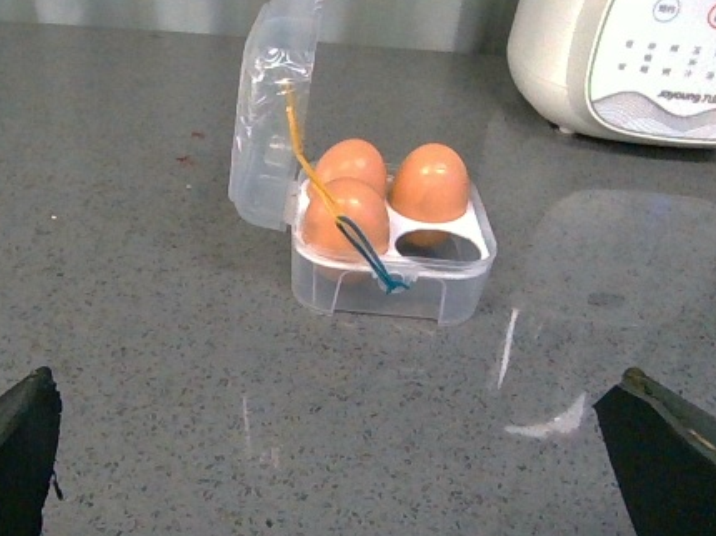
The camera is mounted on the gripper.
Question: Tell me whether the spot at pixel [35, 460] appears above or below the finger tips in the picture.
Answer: Below.

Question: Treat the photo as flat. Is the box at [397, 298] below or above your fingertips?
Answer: Above.

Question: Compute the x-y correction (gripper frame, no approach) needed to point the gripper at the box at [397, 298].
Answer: 54 mm right; 113 mm down.

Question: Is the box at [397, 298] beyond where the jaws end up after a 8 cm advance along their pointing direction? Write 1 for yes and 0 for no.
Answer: 1

